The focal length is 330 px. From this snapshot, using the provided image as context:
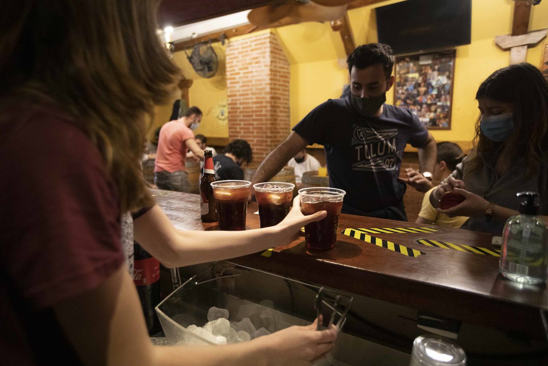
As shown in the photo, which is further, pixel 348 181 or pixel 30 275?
pixel 348 181

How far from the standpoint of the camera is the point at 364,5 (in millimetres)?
4672

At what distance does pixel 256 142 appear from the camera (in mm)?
5973

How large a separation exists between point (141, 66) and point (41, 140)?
231mm

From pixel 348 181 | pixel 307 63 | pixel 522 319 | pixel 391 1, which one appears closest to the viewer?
pixel 522 319

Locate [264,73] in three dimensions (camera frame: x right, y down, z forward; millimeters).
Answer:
(-164, -1907, 5727)

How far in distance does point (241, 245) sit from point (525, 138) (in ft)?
4.74

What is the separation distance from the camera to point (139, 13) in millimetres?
567

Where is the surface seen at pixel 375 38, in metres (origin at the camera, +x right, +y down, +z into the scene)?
(1.53, -2.18, 4.96)

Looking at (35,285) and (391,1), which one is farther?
(391,1)

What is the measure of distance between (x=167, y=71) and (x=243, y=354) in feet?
1.84

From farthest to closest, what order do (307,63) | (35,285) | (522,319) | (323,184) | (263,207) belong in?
(307,63) > (323,184) > (263,207) > (522,319) > (35,285)

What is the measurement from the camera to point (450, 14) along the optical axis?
14.1 feet

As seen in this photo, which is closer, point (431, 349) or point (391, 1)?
point (431, 349)

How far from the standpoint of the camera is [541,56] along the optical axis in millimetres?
4066

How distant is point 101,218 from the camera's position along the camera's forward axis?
44 cm

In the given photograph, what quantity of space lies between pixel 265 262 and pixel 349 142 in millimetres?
1162

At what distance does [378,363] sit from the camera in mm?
1102

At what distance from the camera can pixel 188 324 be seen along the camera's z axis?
101 cm

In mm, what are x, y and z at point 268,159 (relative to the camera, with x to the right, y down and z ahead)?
(-35, -140, 1965)

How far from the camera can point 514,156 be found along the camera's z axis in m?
1.57

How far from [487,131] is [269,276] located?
1310 millimetres

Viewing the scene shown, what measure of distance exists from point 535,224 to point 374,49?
140 centimetres
